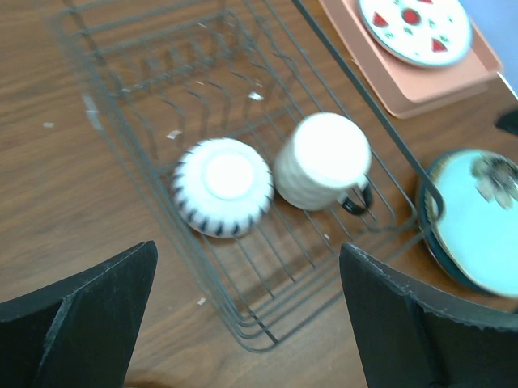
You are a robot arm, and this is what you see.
- Is the statement 'the dark handle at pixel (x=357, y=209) is to the right of the gripper, as the camera sees it' true or false?
- true
- If this photo were printed mirror-reversed across a two-page spread, which page would the dark handle be on, right or left?
- left
- Which way, right or left, should a helper shove the mug, as seen by the camera, so the gap between it and the gripper grows?
- right
